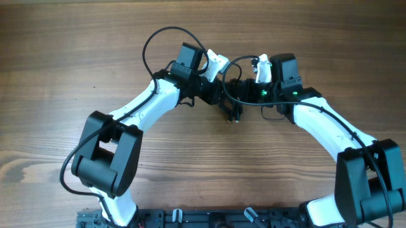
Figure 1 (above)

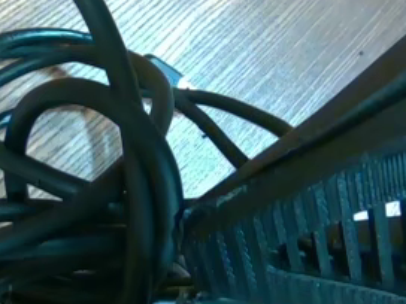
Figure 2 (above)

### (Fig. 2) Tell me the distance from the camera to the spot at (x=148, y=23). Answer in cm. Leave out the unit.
22.7

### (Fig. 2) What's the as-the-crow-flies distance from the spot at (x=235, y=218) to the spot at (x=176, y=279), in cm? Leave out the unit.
3.5

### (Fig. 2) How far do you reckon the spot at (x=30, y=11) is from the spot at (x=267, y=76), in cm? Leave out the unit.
13.3

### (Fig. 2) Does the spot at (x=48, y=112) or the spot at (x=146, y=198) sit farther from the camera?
spot at (x=48, y=112)

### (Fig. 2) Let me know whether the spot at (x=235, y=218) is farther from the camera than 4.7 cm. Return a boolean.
true

